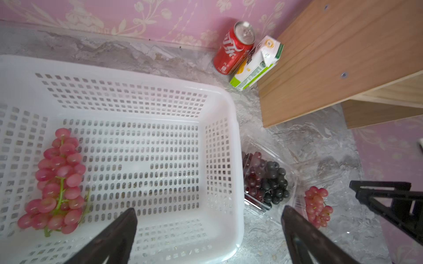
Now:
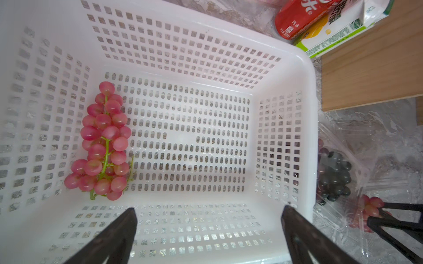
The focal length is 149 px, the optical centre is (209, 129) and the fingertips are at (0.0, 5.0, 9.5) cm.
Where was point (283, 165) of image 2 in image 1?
[222, 178]
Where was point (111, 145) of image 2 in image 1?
[65, 182]
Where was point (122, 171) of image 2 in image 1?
[77, 204]
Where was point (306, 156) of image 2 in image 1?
[233, 168]
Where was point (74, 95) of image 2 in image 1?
[30, 143]
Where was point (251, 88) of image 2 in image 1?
[196, 117]
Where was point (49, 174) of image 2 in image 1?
[2, 217]
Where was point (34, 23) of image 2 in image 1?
out of view
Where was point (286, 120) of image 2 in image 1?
[221, 141]
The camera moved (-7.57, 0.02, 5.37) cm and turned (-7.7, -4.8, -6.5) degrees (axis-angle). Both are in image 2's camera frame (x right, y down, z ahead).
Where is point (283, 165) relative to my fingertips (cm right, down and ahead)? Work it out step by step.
In image 1: (222, 178)
Lens distortion: small
Without the rotation = (222, 178) rotated by (7.7, 4.8, 6.5) degrees = (230, 159)
Disparity in x = 230 - 283 = -53 px
Pixels from centre = 230 - 209 = 21 px
Depth = (focal length · move right - pixels from centre · move ahead) / disparity = (149 · (-7.57) - 21 · 5.37) / (-53) = (-1127.93 - 112.77) / (-53) = -1240.7 / (-53) = 23.4 cm
Right of the camera ≈ 11.7 cm
Down from the camera ≈ 5.2 cm
Offset = (right, down, depth) - fingertips = (11.7, 5.2, 23.4) - (0.0, 5.0, 9.5) = (11.7, 0.2, 13.9) cm
Is that point where the fingertips would close? no
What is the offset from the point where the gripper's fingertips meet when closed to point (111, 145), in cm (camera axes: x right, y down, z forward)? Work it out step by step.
In image 1: (65, 182)
Lens distortion: small
Without the rotation = (65, 182) rotated by (7.7, 4.8, 6.5) degrees = (88, 143)
Disparity in x = 88 - 111 = -23 px
Pixels from centre = 88 - 209 = -121 px
Depth = (focal length · move right - pixels from centre · move ahead) / disparity = (149 · (-7.57) - (-121) · 5.37) / (-23) = (-1127.93 - (-649.77)) / (-23) = -478.16 / (-23) = 20.8 cm
Right of the camera ≈ -13.7 cm
Down from the camera ≈ 2.1 cm
Offset = (right, down, depth) - fingertips = (-13.7, 2.1, 20.8) - (0.0, 5.0, 9.5) = (-13.7, -2.9, 11.3) cm
Is that point where the fingertips would close? no
